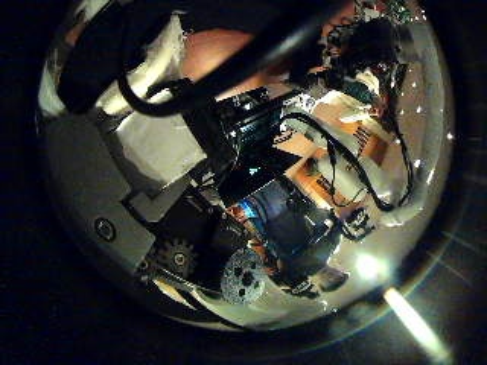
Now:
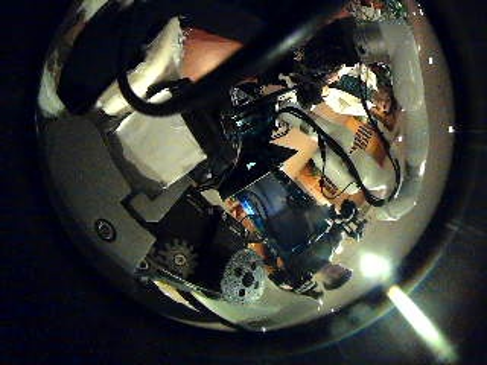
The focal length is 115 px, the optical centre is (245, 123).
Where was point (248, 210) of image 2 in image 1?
[248, 212]
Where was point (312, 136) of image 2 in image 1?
[320, 141]
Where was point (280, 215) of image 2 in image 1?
[280, 217]
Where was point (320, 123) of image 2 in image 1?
[328, 130]
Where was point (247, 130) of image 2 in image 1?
[249, 132]
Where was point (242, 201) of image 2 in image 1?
[242, 203]
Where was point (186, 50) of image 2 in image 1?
[187, 50]
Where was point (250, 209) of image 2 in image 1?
[250, 210]
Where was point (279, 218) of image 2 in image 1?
[278, 220]
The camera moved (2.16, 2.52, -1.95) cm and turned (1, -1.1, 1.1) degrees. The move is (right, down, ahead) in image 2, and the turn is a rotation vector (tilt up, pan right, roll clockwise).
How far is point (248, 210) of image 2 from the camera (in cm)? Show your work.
Same point in image 1: (248, 212)
Lens distortion: too large to triangulate
Depth by eye ≈ 61.0 cm
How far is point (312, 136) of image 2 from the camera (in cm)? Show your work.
Same point in image 1: (320, 141)
Lens distortion: too large to triangulate
Depth by eye ≈ 39.5 cm
